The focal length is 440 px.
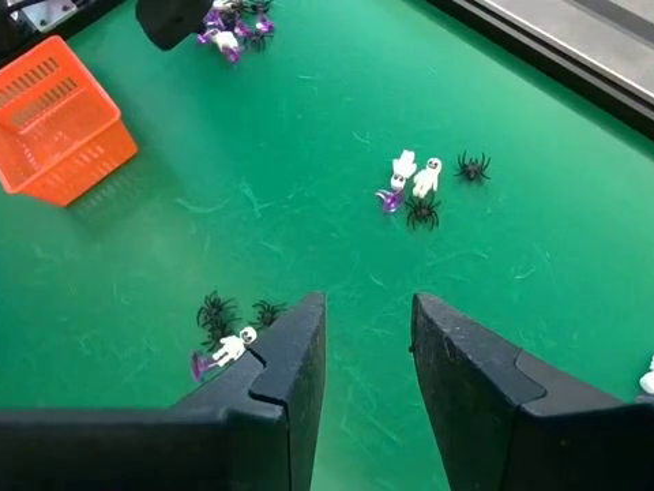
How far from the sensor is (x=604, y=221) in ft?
1.075

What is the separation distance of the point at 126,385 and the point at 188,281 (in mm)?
91

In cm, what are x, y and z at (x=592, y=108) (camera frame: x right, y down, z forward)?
(22.5, -11.6, 36.8)

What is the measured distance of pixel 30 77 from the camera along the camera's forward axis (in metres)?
0.446

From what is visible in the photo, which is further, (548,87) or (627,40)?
(627,40)

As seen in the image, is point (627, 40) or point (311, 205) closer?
point (311, 205)

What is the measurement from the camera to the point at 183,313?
35.6 cm

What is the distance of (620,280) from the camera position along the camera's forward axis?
0.309 m

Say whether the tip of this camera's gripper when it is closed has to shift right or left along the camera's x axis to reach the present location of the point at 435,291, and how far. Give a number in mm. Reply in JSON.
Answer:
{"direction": "right", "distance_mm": 68}

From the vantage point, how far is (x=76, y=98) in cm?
47.0

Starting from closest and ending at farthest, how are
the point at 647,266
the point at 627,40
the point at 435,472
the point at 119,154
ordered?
1. the point at 435,472
2. the point at 647,266
3. the point at 119,154
4. the point at 627,40

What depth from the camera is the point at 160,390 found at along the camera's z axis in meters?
0.334

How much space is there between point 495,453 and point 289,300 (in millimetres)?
286

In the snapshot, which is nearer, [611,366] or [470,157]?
[611,366]

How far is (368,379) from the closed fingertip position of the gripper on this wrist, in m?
0.217

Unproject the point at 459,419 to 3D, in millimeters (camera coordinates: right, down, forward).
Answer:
(23, 30, 77)

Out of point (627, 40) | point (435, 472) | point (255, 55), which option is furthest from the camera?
point (627, 40)

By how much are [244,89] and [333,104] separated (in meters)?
0.096

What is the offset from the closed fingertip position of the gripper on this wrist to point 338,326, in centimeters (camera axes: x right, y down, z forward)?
(-0.4, 4.2, 22.2)

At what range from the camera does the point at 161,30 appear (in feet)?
1.201

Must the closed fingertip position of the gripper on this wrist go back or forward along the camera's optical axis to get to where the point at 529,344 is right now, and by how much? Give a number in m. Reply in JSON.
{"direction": "forward", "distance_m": 0.194}

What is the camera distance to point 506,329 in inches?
12.19

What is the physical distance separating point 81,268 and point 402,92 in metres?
0.329

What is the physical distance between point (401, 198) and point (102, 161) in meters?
0.272

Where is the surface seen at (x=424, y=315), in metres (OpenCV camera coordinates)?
(0.021, 0.015, 0.094)

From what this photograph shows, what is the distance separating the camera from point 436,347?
0.284 ft

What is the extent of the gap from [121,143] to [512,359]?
0.413 meters
